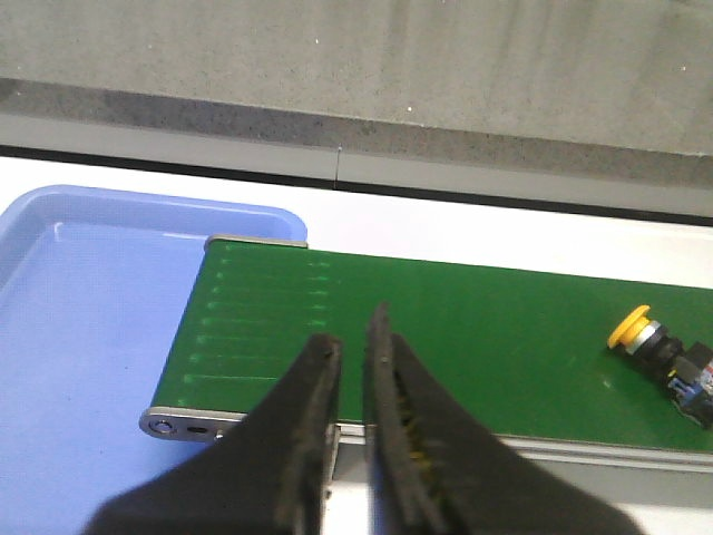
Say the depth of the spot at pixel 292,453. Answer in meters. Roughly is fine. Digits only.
0.07
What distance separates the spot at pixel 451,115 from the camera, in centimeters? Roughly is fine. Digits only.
58
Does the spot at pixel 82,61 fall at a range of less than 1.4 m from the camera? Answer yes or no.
yes
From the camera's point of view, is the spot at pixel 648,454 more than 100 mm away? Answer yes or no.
yes
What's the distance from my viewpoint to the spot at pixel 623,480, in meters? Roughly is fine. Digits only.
0.39
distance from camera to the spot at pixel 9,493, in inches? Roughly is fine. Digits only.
13
